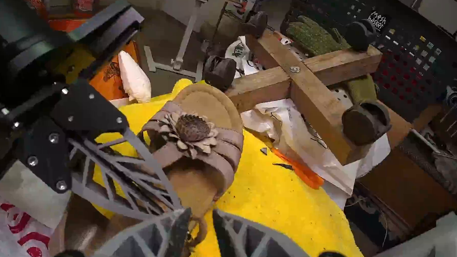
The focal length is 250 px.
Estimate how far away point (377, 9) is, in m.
0.535
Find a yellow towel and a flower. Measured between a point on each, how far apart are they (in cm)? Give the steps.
Yellow towel: at (267, 194), depth ≈ 29.5 cm
Flower: at (194, 134), depth ≈ 22.0 cm
Difference across the image ≈ 11.0 cm
Depth difference = 29.5 − 22.0 = 7.5 cm
Distance = √(difference across the image² + depth difference²) = √(11.0² + 7.5²) = 13.3 cm
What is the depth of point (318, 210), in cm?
31.6
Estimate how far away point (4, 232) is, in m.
0.187
